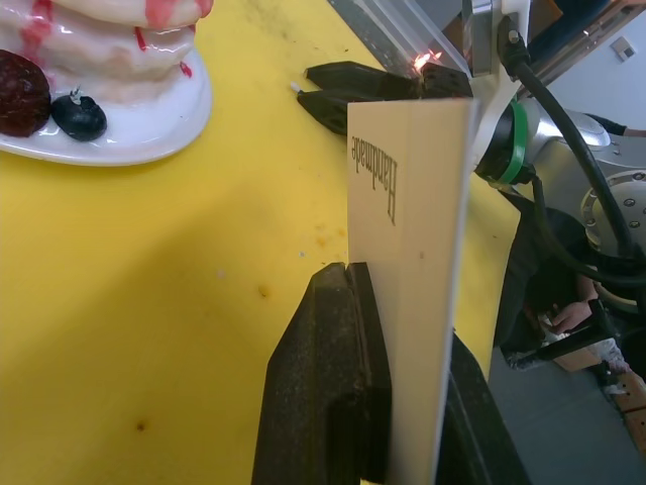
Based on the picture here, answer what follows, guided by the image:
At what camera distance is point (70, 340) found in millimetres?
97

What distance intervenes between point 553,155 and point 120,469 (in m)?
0.26

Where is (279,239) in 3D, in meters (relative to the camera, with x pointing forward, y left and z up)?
(0.166, 0.019, 0.001)

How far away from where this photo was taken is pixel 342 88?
0.25 m

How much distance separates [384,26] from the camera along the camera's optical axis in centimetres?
49.4

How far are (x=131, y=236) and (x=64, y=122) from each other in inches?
1.45

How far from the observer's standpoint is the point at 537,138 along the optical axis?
9.37 inches

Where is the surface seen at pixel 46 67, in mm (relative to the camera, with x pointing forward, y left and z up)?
(109, 77, 49)

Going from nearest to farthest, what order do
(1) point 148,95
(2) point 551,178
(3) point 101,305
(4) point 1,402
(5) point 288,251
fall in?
(4) point 1,402 → (3) point 101,305 → (1) point 148,95 → (5) point 288,251 → (2) point 551,178

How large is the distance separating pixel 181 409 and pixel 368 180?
0.08 meters

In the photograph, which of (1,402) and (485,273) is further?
(485,273)

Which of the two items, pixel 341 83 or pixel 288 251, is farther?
pixel 341 83

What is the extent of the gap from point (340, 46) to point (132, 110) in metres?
0.26

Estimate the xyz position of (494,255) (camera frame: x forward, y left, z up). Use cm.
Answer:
(31.3, -13.3, -1.0)

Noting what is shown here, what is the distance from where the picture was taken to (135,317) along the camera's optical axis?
0.11 metres

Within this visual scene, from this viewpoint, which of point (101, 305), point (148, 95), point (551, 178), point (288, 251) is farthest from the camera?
point (551, 178)

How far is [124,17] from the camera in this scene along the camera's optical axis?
0.11 meters

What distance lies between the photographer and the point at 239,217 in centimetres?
15.8

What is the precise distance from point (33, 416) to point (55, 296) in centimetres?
2.8

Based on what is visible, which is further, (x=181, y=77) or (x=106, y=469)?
(x=181, y=77)

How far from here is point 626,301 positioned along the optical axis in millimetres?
259

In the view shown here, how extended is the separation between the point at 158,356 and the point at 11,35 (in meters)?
0.09

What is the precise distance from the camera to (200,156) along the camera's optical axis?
16.2 cm
